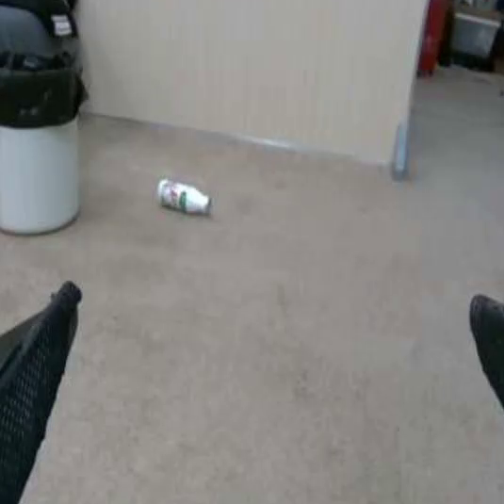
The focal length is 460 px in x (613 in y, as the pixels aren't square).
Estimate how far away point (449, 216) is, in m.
1.312
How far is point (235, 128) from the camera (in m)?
1.715
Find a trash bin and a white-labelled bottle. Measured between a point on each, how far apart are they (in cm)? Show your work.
Trash bin: pixel (25, 145), depth ≈ 92.8 cm
White-labelled bottle: pixel (183, 196), depth ≈ 115.1 cm
Gap in the image plane ≈ 29.3 cm
Depth gap = 115.1 − 92.8 = 22.3 cm
Straight-line distance = √(gap in the image plane² + depth gap²) = √(29.3² + 22.3²) = 36.8 cm
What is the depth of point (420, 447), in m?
0.639
